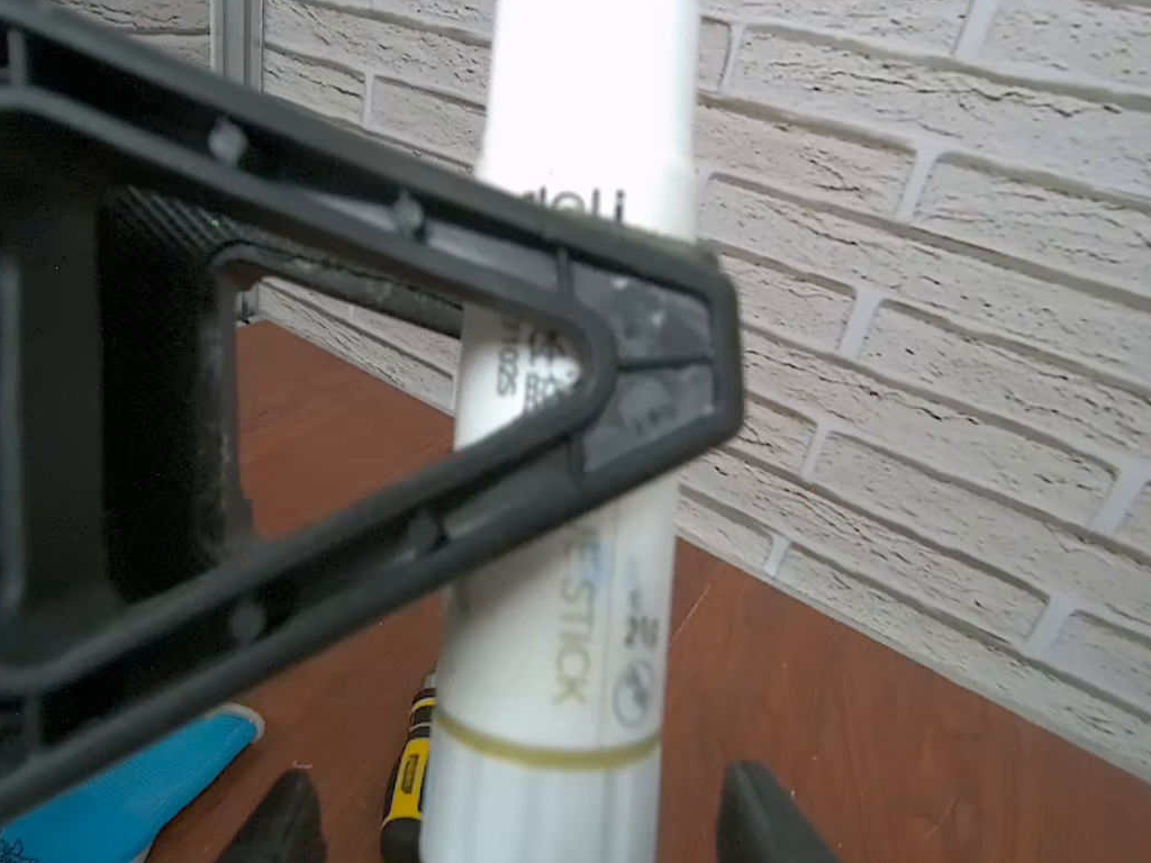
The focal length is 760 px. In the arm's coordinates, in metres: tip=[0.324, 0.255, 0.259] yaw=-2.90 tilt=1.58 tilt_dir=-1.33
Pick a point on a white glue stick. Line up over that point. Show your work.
White glue stick: at (571, 651)
Going straight down, the gripper lands at: (510, 807)
Gap right in the image ≈ 0.001 m
Gap up in the image ≈ -0.008 m (measured in the arm's xy plane; from this camera angle, the point appears above the landing spot)
Image right, in the arm's axes = (cos(yaw), sin(yaw)) = (cos(-2.90), sin(-2.90)) = (-0.971, -0.239)
Image up, in the arm's axes = (-sin(yaw), cos(yaw)) = (0.239, -0.971)
Move = gap right * image right + gap up * image up = 0.001 * (-0.971, -0.239) + (-0.008) * (0.239, -0.971) = (-0.003, 0.008) m
New position = tip + move = (0.324, 0.255) + (-0.003, 0.008) = (0.321, 0.263) m
Length of the move = sqrt((-0.003)^2 + 0.008^2) = 0.009 m
Already lined up (within 0.02 m)? 0.009 < 0.02, so yes
